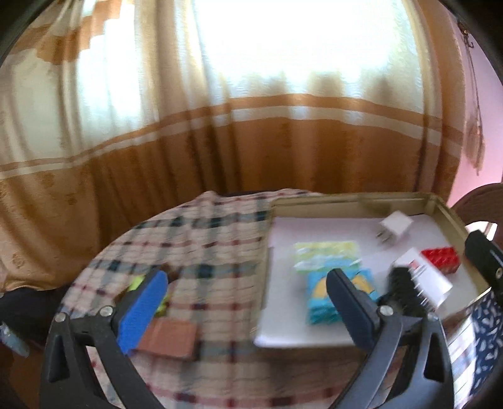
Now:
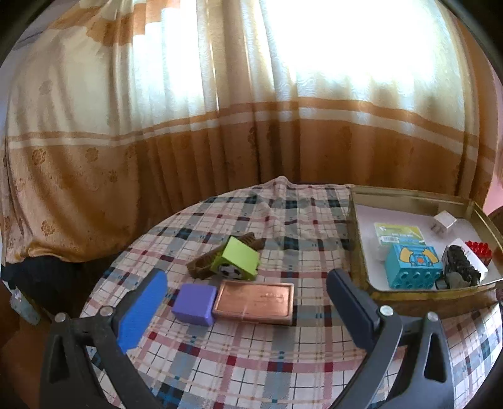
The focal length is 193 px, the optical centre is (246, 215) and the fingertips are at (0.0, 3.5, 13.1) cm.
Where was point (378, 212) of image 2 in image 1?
[309, 224]
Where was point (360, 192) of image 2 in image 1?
[285, 203]
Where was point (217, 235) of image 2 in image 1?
[141, 265]
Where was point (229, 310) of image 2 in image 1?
[141, 344]
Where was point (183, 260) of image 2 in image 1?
[112, 293]
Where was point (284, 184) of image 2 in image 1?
[208, 200]
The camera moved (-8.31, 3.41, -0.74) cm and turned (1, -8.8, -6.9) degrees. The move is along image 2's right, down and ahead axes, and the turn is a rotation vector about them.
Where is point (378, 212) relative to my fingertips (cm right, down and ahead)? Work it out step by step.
Match in image 1: (309, 224)
Lens distortion: too large to triangulate
Estimated depth ≈ 25.4 cm
Right of the camera ≈ 21.1 cm
Down from the camera ≈ -0.5 cm
Offset = (right, down, depth) − fingertips = (21.1, -0.5, 25.4) − (0.0, 3.5, 13.1) = (21.1, -4.0, 12.3) cm
Is that point where the fingertips would close? no
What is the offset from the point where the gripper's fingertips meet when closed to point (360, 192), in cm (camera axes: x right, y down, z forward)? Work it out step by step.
Match in image 1: (285, 203)
Lens distortion: too large to triangulate
Estimated depth ≈ 26.1 cm
Right of the camera ≈ 17.8 cm
Down from the camera ≈ -3.6 cm
Offset = (right, down, depth) − fingertips = (17.8, -3.6, 26.1) − (0.0, 3.5, 13.1) = (17.8, -7.1, 13.0) cm
Is that point where the fingertips would close? no
